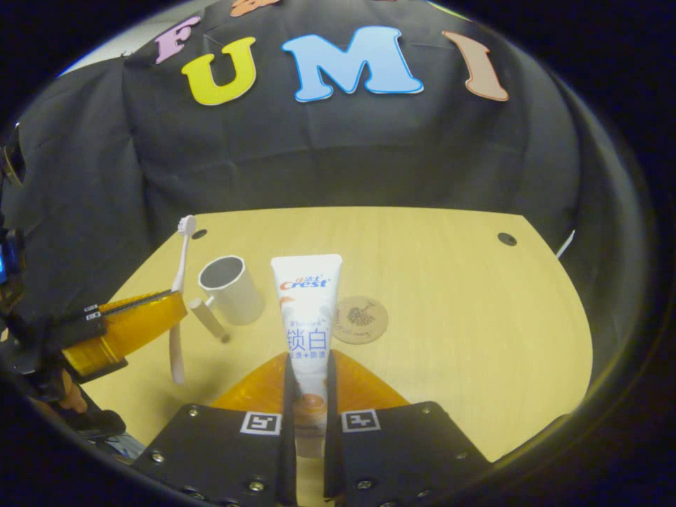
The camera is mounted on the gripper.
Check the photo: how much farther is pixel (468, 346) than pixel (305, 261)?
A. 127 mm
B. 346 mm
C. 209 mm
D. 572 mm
A. 127 mm
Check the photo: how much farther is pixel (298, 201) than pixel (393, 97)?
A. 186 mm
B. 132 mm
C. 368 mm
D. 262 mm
D. 262 mm
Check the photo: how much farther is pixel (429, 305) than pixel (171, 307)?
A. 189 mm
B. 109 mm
A. 189 mm
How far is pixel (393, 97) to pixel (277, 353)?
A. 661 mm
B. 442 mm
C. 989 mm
A. 661 mm
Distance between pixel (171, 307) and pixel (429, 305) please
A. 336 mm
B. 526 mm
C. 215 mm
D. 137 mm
A. 336 mm
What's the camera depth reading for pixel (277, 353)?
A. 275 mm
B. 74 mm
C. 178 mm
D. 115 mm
A. 275 mm
